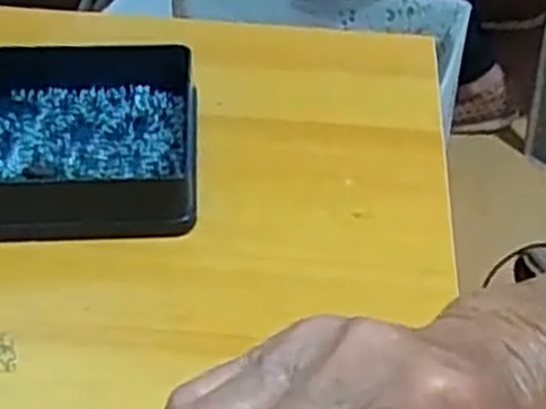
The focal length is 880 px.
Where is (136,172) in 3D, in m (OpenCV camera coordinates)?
(-0.064, -0.015, 0.419)

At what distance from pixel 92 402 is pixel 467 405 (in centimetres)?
16.2

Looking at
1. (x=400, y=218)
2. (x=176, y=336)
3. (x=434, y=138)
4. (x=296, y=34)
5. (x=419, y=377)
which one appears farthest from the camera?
(x=296, y=34)

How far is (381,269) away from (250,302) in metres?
0.059

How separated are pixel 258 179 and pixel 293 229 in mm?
38

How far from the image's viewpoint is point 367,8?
1.067m

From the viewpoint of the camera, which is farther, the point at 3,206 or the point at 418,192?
the point at 418,192

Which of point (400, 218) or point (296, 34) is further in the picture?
point (296, 34)

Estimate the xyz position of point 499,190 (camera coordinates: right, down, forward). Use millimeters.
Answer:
(338, -21, 1313)

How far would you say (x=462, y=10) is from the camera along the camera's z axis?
3.376 feet

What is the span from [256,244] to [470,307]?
125 millimetres

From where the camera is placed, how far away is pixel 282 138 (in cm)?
44.7

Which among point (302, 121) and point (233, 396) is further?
point (302, 121)

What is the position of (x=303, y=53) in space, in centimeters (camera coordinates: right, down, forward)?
(1.8, -8.8, 51.1)

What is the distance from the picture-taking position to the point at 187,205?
389 mm

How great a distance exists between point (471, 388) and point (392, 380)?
0.020 m

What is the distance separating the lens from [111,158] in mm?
423

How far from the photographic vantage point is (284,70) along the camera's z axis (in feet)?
1.630

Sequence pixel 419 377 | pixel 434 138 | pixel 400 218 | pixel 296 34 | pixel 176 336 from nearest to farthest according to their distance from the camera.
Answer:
pixel 419 377, pixel 176 336, pixel 400 218, pixel 434 138, pixel 296 34

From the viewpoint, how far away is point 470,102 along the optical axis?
1.248 m

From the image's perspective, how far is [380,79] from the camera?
0.489 m

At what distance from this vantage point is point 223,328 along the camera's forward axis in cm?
35.7

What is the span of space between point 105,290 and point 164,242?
0.035m
